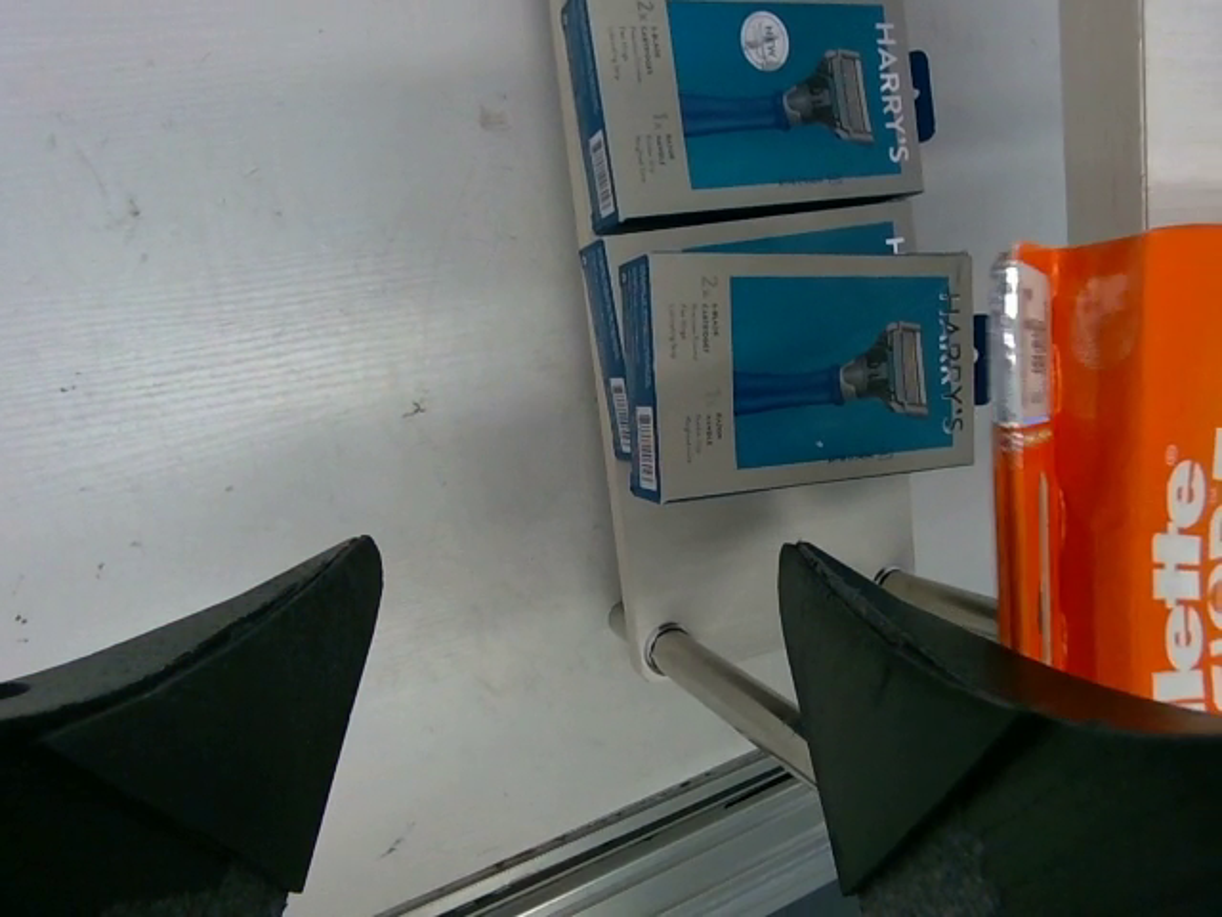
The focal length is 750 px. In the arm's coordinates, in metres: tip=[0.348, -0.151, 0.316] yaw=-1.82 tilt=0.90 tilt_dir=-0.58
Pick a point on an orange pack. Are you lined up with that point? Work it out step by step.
Orange pack: at (1104, 329)
Spot straight below the gripper: (411, 469)
Error right in the image ≈ 0.080 m
Error up in the image ≈ 0.042 m
Image right, in the arm's axes = (cos(yaw), sin(yaw)) = (cos(-1.82), sin(-1.82)) = (-0.247, -0.969)
Image up, in the arm's axes = (-sin(yaw), cos(yaw)) = (0.969, -0.247)
Move = error right × image right + error up × image up = 0.080 × (-0.247, -0.969) + 0.042 × (0.969, -0.247) = (0.021, -0.088) m
Goal = tip + move = (0.348, -0.151) + (0.021, -0.088) = (0.369, -0.239) m
Distance to move = √(0.021² + (-0.088)²) = 0.090 m
Lined up (within 0.02 m)? 0.090 ≥ 0.02, so no
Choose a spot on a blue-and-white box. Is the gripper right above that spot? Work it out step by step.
Blue-and-white box: at (787, 371)
Spot straight below the gripper: (411, 469)
Error right in the image ≈ 0.162 m
Error up in the image ≈ 0.052 m
Image right, in the arm's axes = (cos(yaw), sin(yaw)) = (cos(-1.82), sin(-1.82)) = (-0.247, -0.969)
Image up, in the arm's axes = (-sin(yaw), cos(yaw)) = (0.969, -0.247)
Move = error right × image right + error up × image up = 0.162 × (-0.247, -0.969) + 0.052 × (0.969, -0.247) = (0.010, -0.170) m
Goal = tip + move = (0.348, -0.151) + (0.010, -0.170) = (0.358, -0.321) m
Distance to move = √(0.010² + (-0.170)²) = 0.170 m
Lined up (within 0.02 m)? 0.170 ≥ 0.02, so no
